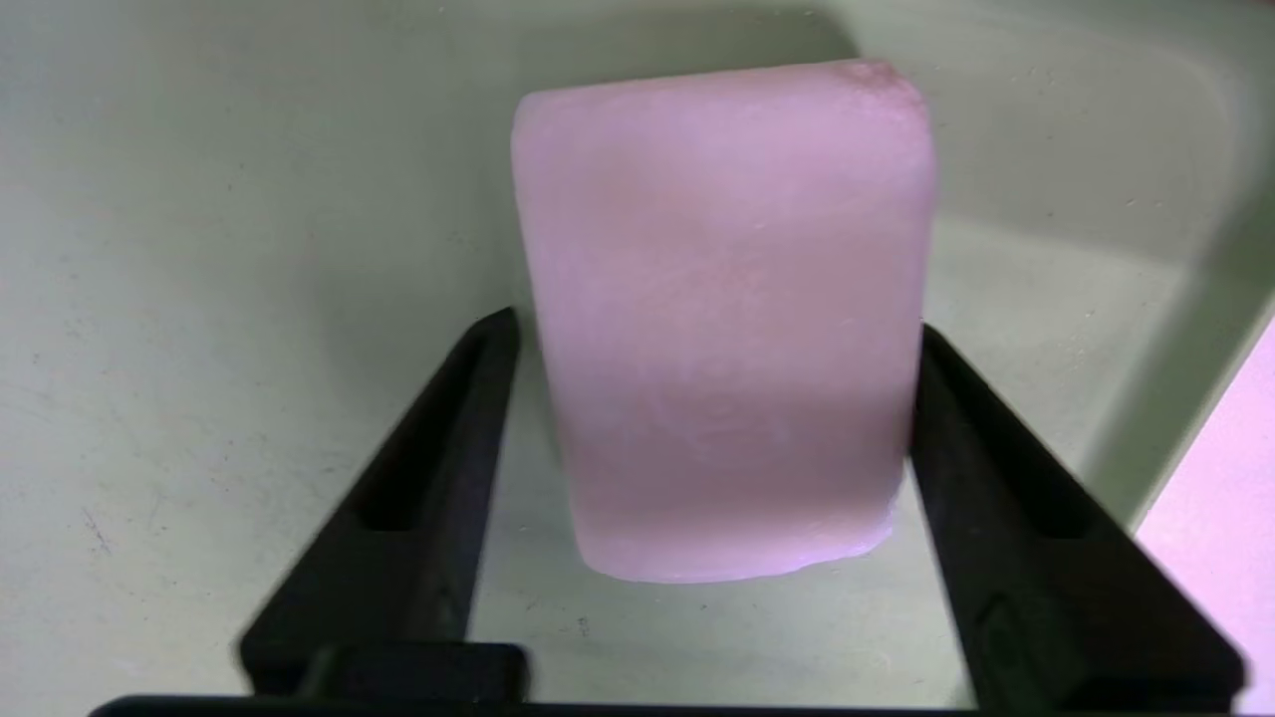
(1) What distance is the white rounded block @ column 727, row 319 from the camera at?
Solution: 94 millimeters.
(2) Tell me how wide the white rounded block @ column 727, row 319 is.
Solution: 57 millimeters.
